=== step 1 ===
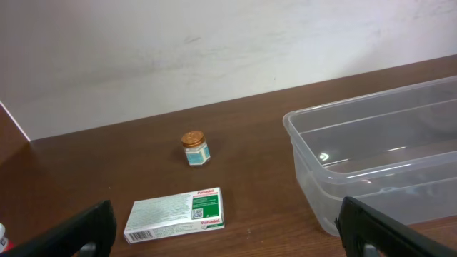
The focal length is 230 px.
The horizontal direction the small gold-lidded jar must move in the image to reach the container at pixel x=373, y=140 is right.
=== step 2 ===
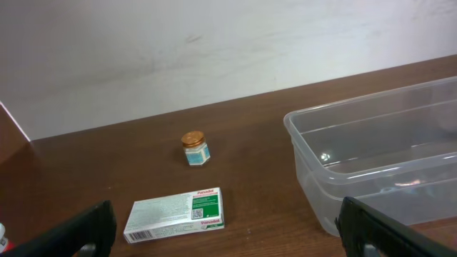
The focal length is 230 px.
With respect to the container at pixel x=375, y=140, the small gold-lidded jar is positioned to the left in the frame.
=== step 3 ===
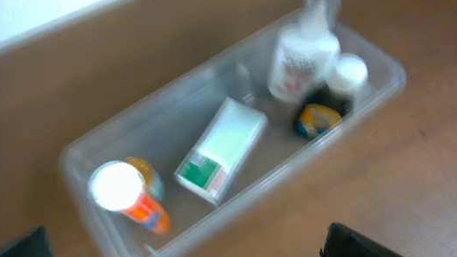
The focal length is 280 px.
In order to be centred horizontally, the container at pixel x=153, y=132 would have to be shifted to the right.
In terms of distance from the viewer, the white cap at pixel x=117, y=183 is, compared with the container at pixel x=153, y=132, closer.
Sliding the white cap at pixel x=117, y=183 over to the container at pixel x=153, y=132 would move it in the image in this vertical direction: up.
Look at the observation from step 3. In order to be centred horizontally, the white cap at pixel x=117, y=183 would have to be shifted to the right.
